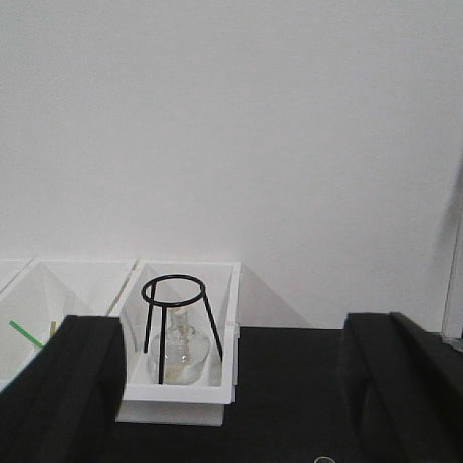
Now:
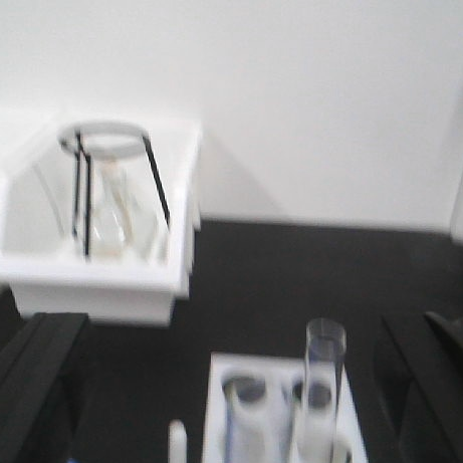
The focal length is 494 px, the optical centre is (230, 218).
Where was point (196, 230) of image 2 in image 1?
[236, 340]
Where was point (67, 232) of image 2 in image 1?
[140, 347]
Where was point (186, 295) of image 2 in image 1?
[233, 401]
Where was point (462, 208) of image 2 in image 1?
[449, 318]
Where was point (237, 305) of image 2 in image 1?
[271, 409]
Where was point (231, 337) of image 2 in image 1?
[267, 437]
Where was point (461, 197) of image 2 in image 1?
[447, 310]
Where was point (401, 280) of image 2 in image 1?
hidden
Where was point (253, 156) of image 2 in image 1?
[279, 280]
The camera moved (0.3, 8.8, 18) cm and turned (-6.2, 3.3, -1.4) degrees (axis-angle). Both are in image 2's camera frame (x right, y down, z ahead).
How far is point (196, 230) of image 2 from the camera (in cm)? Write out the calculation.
In image 1: (236, 340)
Lens distortion: small
Corrected for the turn = (236, 340) rotated by (6.2, -3.3, 1.4) degrees = (205, 284)
Parallax in y = 284 - 230 = 54 px
Pixels from centre = 284 - 218 = 66 px
Depth = (focal length * move down - pixels from centre * move ahead) / parallax = (494 * 8.8 - 66 * 18) / 54 = (4347.2 - 1188) / 54 = 3159.2 / 54 = 58.5 cm
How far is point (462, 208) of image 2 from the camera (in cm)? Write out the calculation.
In image 1: (449, 318)
Lens distortion: small
Corrected for the turn = (449, 318) rotated by (6.2, -3.3, 1.4) degrees = (411, 266)
Parallax in y = 266 - 208 = 58 px
Pixels from centre = 266 - 218 = 48 px
Depth = (focal length * move down - pixels from centre * move ahead) / parallax = (494 * 8.8 - 48 * 18) / 58 = (4347.2 - 864) / 58 = 3483.2 / 58 = 60.1 cm
